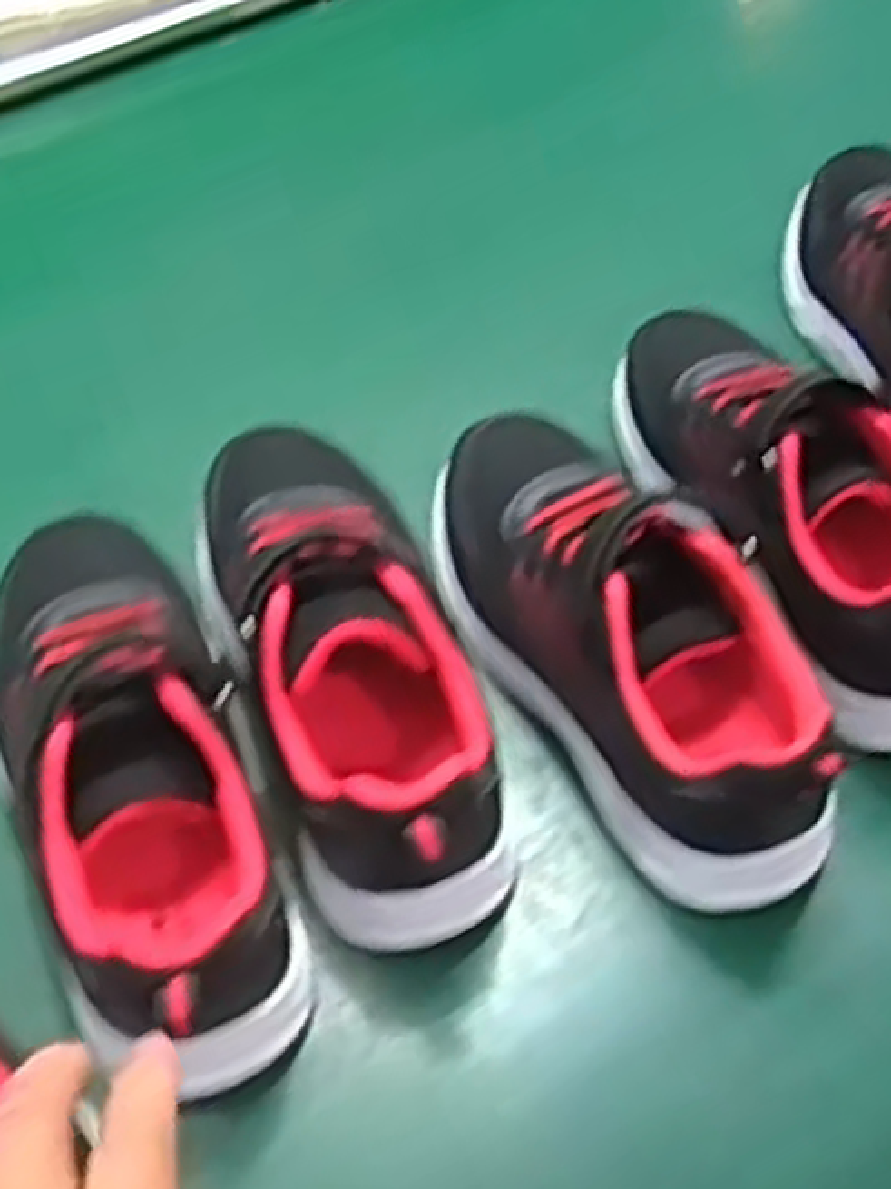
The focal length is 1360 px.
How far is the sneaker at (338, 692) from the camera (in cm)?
53.1
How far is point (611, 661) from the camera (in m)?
0.497
